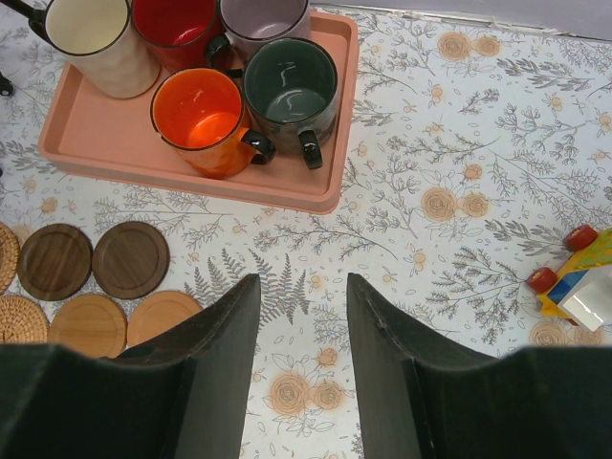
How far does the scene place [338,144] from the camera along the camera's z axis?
1.336 ft

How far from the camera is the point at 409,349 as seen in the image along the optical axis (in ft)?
0.248

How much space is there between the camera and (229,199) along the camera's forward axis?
439mm

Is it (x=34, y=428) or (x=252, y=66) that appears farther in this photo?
(x=252, y=66)

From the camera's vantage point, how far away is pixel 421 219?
1.385 feet

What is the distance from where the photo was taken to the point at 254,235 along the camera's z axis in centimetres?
43.0

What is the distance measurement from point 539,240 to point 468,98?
18.3 cm

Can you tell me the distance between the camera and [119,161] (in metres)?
0.438

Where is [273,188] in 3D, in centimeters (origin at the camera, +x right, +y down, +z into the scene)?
(-3.6, -5.0, 42.2)

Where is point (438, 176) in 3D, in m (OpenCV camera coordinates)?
(0.151, -0.066, 0.430)

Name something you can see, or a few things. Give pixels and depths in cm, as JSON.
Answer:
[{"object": "pink tray", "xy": [97, 154], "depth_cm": 44.1}, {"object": "small toy car", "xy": [574, 277], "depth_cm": 34.9}]

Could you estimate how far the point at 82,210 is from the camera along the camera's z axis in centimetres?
44.7

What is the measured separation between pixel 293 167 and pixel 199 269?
156 mm

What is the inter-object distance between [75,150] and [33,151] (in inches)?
2.68

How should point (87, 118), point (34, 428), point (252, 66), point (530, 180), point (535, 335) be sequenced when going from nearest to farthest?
point (34, 428)
point (252, 66)
point (535, 335)
point (530, 180)
point (87, 118)

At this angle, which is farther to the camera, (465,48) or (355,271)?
(465,48)

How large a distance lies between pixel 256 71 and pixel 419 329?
0.333 meters

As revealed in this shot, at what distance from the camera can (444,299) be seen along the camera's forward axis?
15.95 inches
